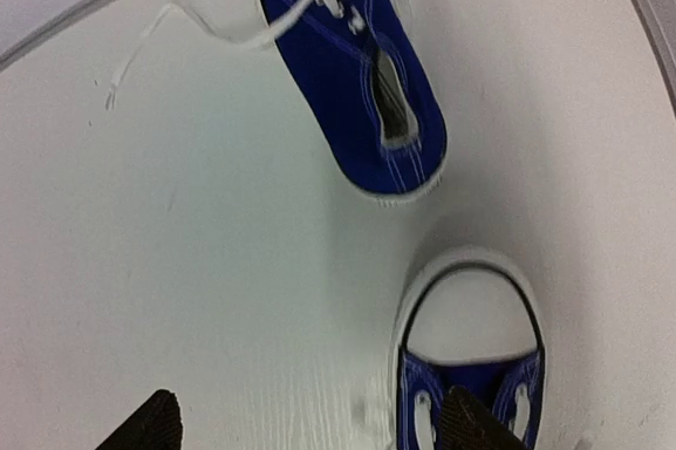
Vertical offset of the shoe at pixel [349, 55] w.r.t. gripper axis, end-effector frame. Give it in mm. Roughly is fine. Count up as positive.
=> +67
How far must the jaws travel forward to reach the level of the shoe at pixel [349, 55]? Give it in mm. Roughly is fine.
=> 169
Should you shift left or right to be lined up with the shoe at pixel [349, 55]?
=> right
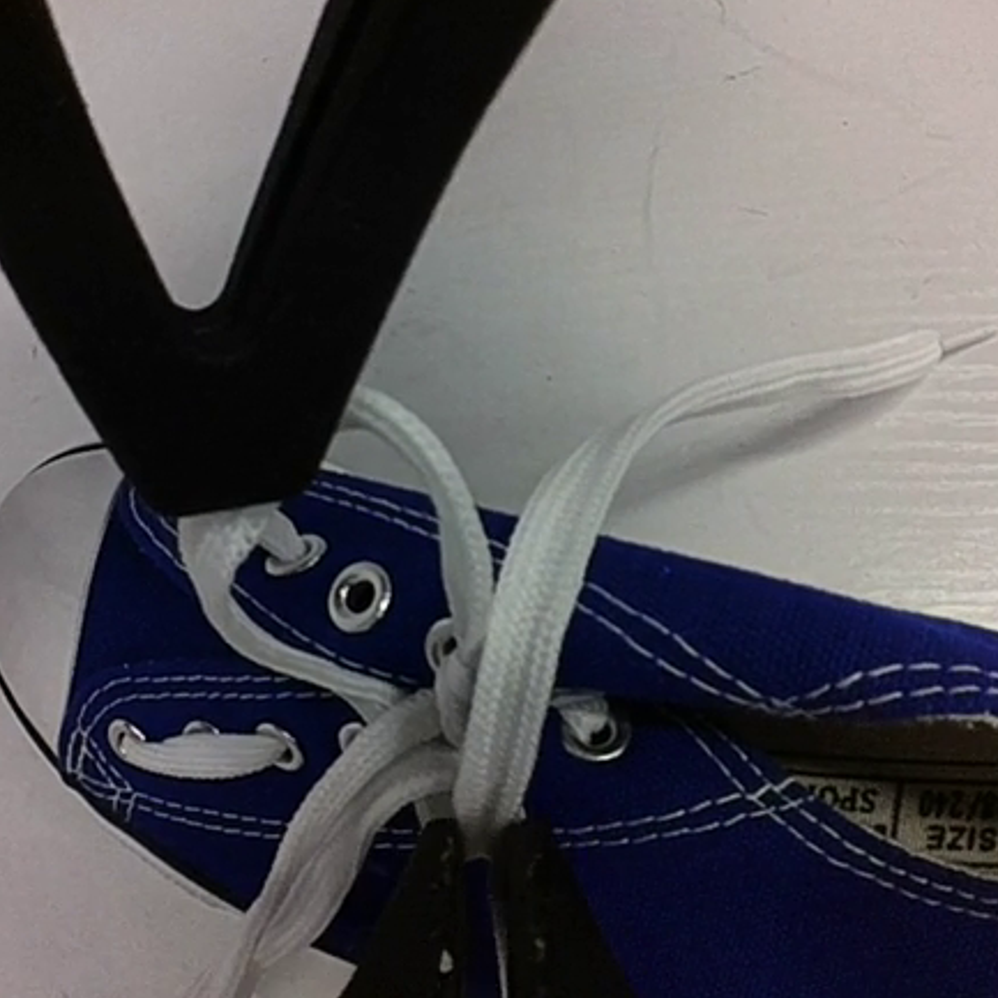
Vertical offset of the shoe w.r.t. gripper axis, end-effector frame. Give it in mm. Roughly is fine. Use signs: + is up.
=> +9
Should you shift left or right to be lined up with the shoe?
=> right
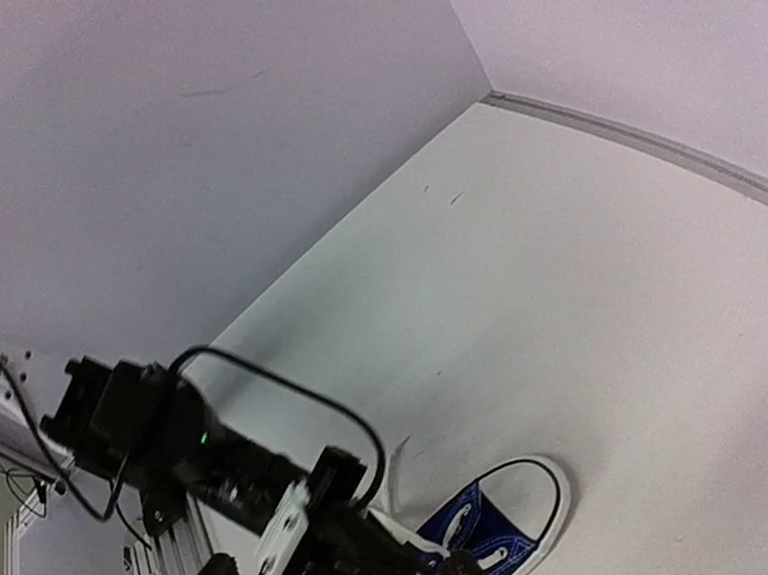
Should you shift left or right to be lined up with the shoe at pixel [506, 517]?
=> right
